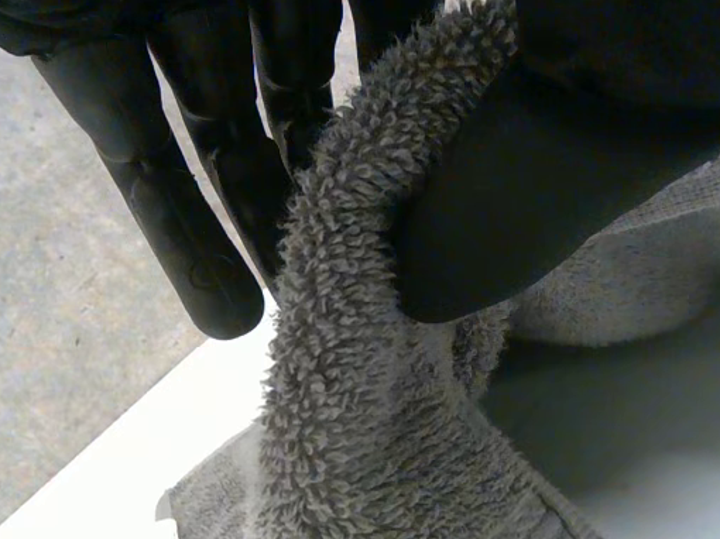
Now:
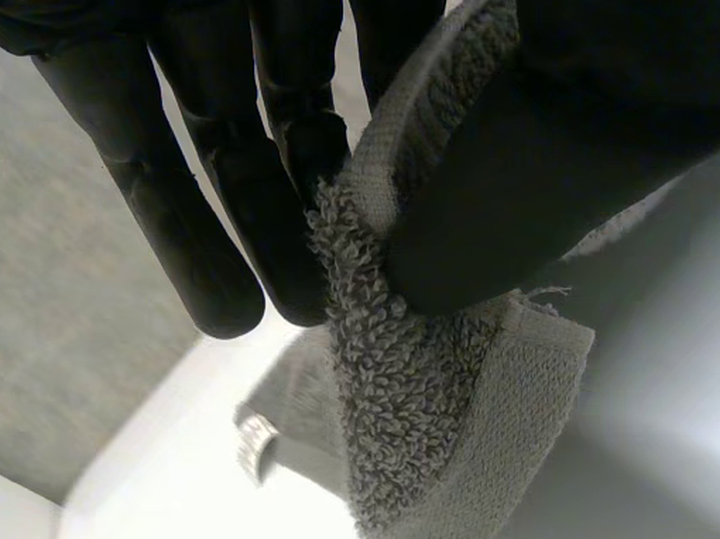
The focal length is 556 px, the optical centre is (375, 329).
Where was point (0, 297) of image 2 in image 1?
out of view
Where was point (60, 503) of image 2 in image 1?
out of view
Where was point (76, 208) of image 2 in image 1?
out of view
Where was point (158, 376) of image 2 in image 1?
[21, 496]
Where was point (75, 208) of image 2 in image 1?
out of view
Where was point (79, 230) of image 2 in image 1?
out of view
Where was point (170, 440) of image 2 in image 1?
out of view
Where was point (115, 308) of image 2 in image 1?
out of view
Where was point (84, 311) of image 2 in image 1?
out of view
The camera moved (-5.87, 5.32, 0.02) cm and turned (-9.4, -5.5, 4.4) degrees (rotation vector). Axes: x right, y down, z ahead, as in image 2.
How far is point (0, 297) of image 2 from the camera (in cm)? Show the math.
Match in image 1: out of view, so can't triangulate
Depth ≈ 59.8 cm
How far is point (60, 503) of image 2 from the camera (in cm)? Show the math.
Match in image 1: out of view, so can't triangulate
Depth ≈ 65.8 cm
